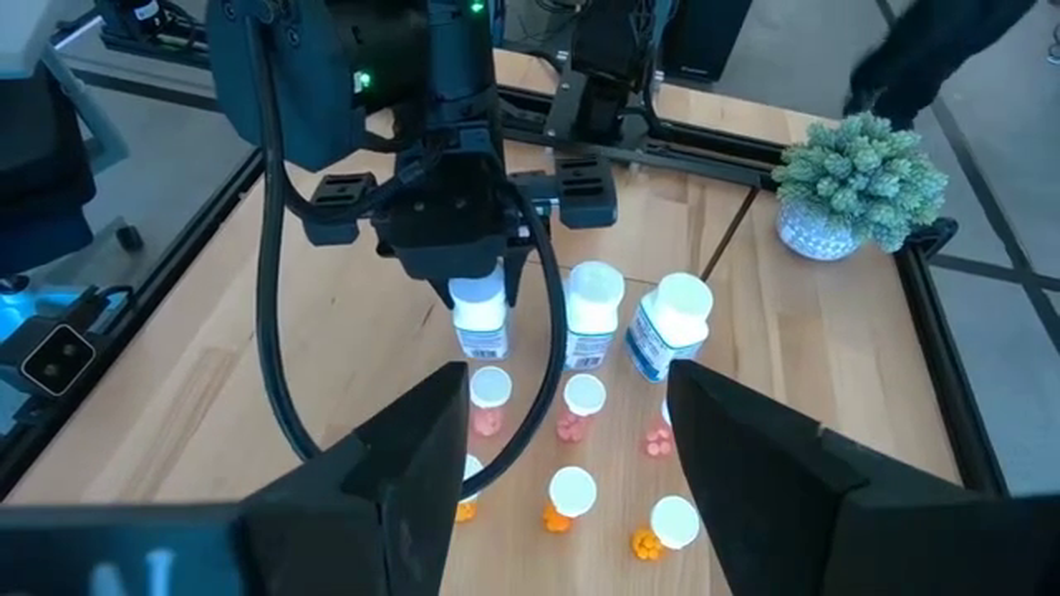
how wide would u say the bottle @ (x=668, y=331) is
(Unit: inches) 2.1 in
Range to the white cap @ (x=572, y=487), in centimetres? 30.8 cm
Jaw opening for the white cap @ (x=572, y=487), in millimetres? 27 mm
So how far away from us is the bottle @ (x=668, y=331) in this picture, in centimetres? 37.8 cm
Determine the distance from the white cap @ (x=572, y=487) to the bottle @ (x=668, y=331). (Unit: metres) 0.133 m
